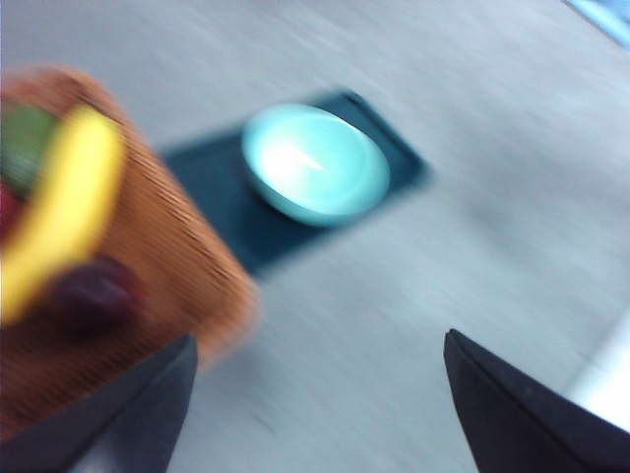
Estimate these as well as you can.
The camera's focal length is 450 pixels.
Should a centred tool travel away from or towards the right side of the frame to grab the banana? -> away from
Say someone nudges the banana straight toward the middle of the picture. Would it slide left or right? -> right
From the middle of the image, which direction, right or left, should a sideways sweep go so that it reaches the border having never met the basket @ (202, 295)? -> right
